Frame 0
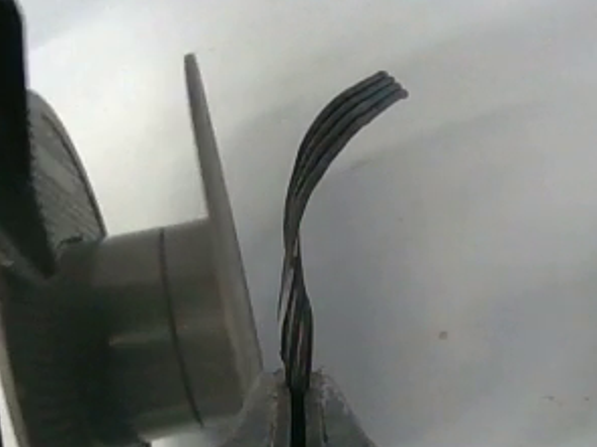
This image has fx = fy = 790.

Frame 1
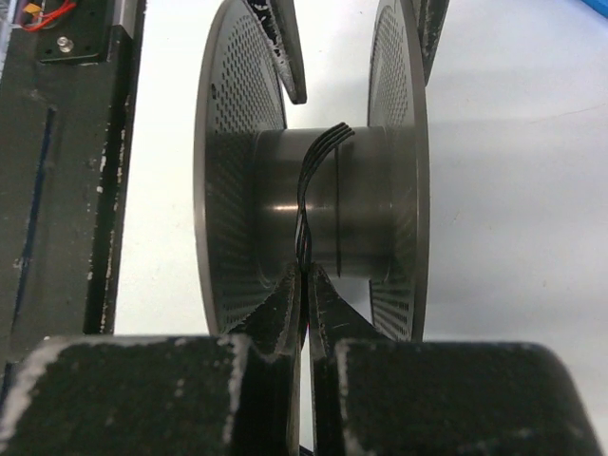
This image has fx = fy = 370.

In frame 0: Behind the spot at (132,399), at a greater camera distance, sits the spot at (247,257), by 163mm.
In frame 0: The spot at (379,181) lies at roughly 422mm from the camera.
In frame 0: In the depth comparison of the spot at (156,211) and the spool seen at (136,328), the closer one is the spool seen at (136,328).
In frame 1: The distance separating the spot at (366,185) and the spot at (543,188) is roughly 202mm.
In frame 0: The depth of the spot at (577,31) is 421mm.
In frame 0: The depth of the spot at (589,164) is 391mm.
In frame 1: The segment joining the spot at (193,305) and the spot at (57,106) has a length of 237mm.
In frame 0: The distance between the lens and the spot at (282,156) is 446mm.
